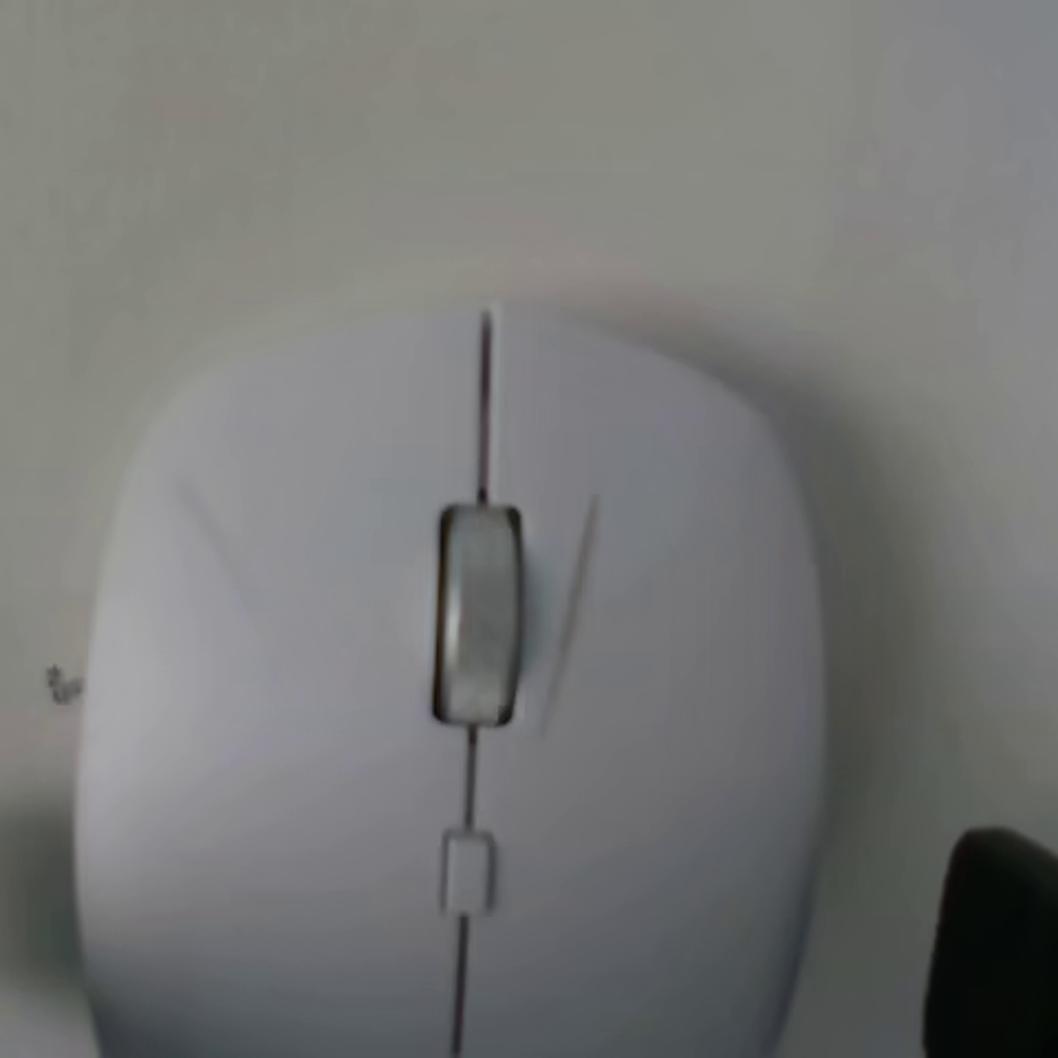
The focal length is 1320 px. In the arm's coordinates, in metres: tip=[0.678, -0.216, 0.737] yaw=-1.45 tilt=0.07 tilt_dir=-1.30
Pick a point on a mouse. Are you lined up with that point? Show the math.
Mouse: pixel (450, 772)
Where the gripper would land: (417, 878)
Error right in the picture ≈ 0.002 m
Error up in the picture ≈ 0.014 m
Picture right, in the arm's axes = (cos(yaw), sin(yaw)) = (cos(-1.45), sin(-1.45)) = (0.121, -0.993)
Picture up, in the arm's axes = (-sin(yaw), cos(yaw)) = (0.993, 0.121)
Move = error right × picture right + error up × picture up = 0.002 × (0.121, -0.993) + 0.014 × (0.993, 0.121) = (0.014, 0.000) m
Target = tip + move = (0.678, -0.216) + (0.014, 0.000) = (0.692, -0.216) m
Distance to move = √(0.014² + 0.000²) = 0.014 m
Lined up (within 0.02 m)? 0.014 < 0.02, so yes
